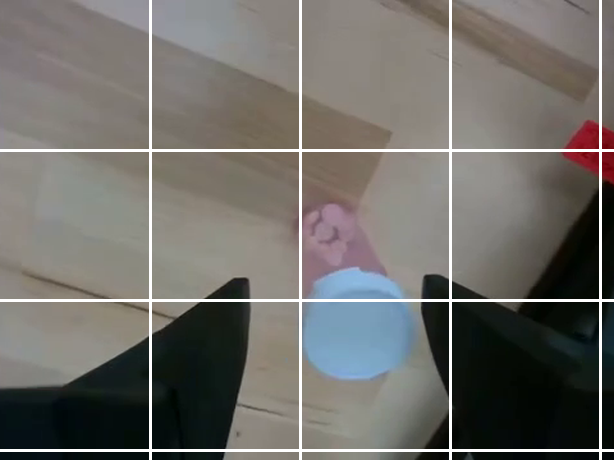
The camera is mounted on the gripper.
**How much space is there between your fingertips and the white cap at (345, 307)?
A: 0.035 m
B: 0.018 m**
B

